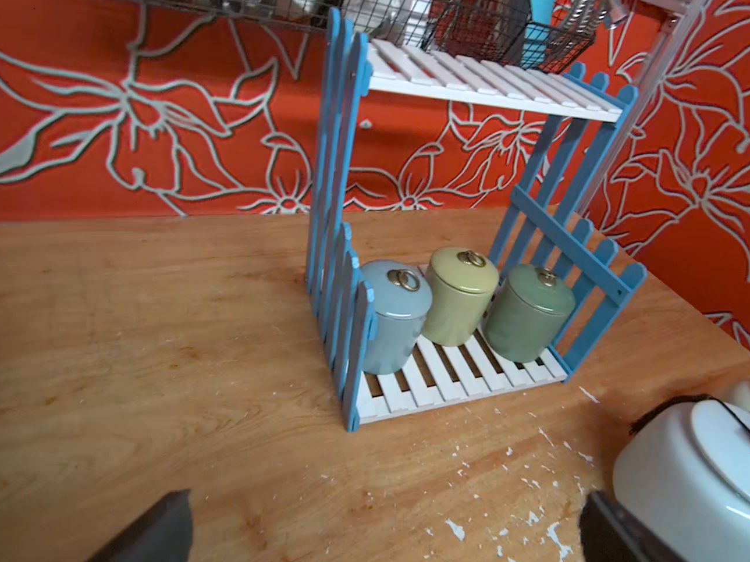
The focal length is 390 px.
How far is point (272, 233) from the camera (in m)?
0.578
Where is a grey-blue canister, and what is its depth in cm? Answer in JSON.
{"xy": [390, 313], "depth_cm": 36.1}
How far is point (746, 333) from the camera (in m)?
0.706
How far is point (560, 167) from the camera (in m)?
0.472
